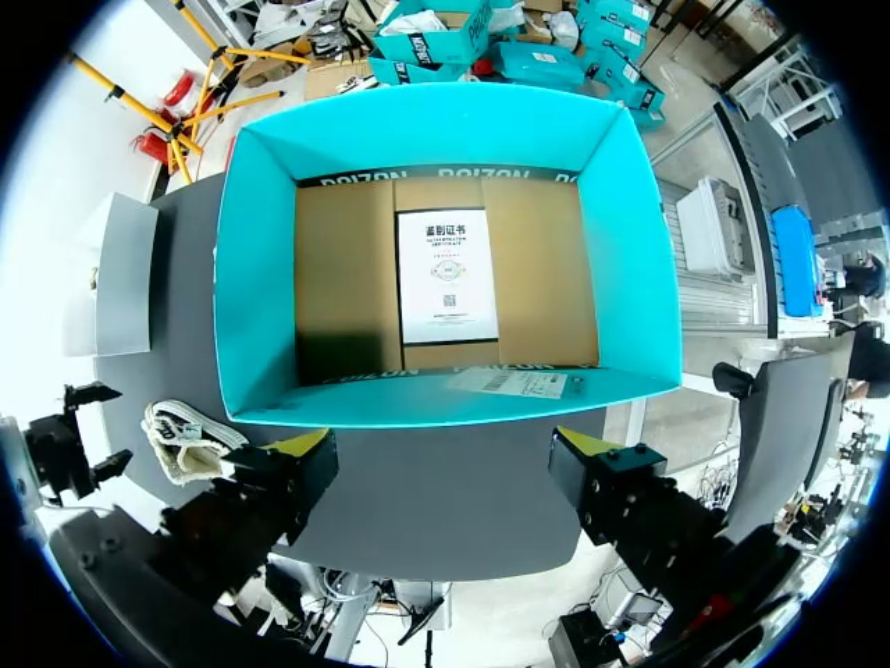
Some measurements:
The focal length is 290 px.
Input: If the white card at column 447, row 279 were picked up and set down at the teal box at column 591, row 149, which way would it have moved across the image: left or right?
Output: right
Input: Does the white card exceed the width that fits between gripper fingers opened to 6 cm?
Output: Yes
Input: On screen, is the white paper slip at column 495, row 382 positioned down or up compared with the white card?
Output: down
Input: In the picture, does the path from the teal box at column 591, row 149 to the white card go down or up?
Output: down
